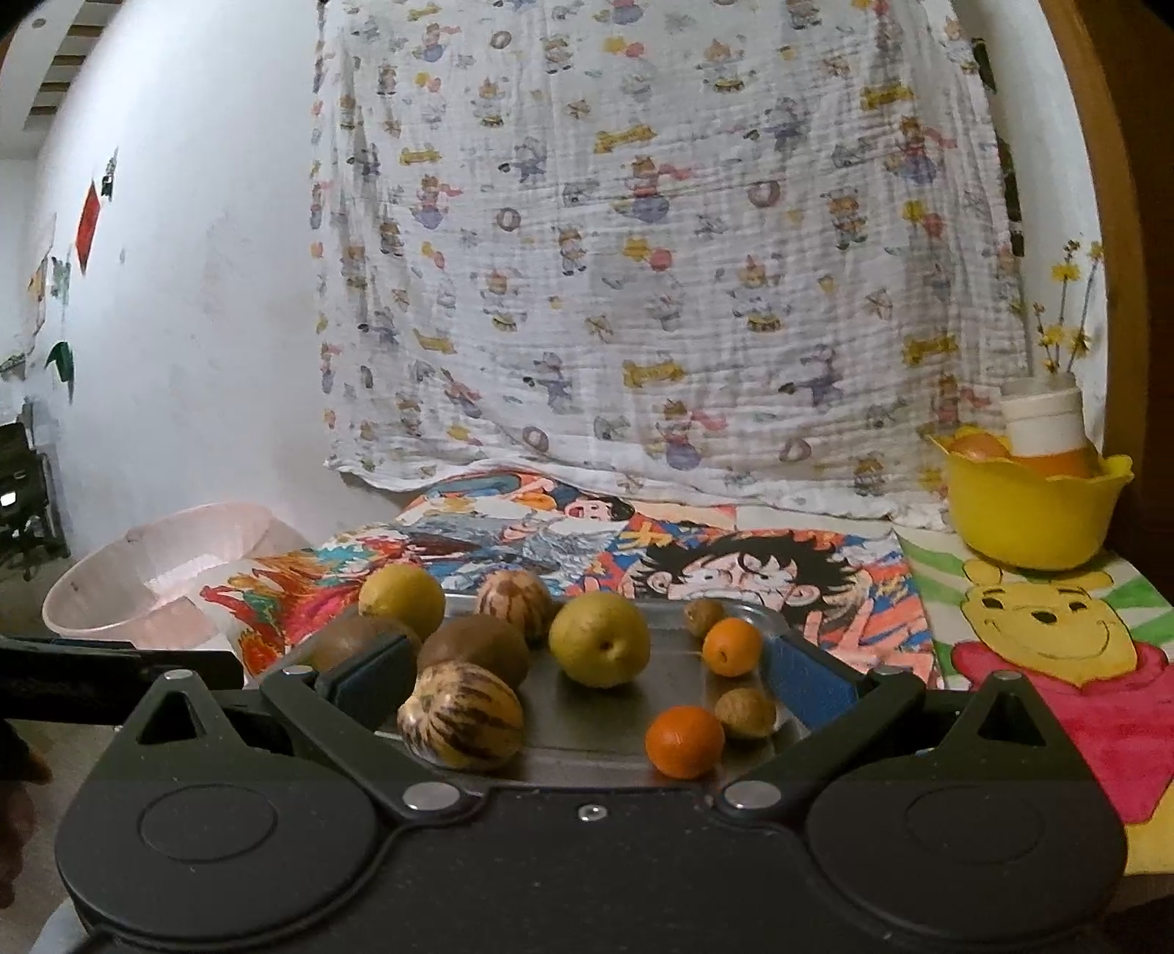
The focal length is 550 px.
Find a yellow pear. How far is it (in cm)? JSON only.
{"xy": [600, 639], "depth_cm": 27.3}
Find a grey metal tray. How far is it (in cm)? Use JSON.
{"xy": [676, 683], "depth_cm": 29.9}
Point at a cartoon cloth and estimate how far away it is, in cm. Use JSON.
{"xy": [734, 566], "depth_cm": 44.3}
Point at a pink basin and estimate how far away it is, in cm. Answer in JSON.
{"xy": [147, 580], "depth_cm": 95.3}
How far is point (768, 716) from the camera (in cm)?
23.2
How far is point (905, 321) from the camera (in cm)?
47.8
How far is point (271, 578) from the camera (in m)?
0.394
